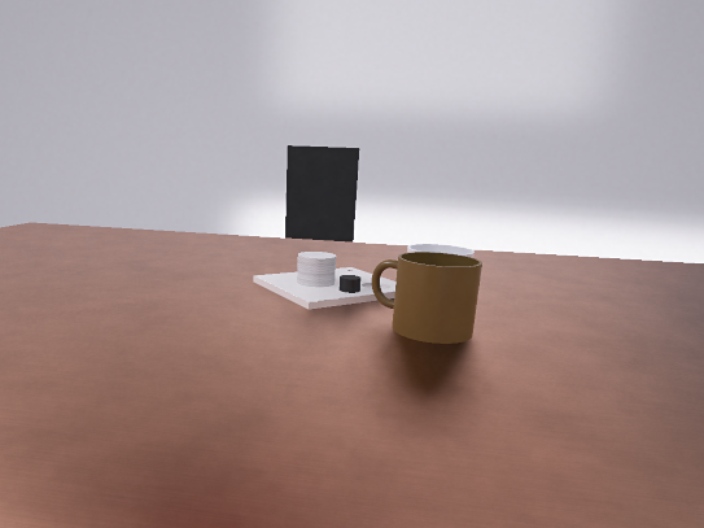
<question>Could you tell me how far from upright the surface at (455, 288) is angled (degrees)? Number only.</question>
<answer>0</answer>
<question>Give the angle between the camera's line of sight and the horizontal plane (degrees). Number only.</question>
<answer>11</answer>
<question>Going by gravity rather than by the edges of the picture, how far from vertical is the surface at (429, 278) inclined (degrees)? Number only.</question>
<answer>0</answer>
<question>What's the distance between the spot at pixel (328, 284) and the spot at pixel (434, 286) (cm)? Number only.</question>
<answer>22.0</answer>
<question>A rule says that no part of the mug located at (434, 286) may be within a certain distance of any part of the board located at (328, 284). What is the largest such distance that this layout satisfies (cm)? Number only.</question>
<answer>5.8</answer>
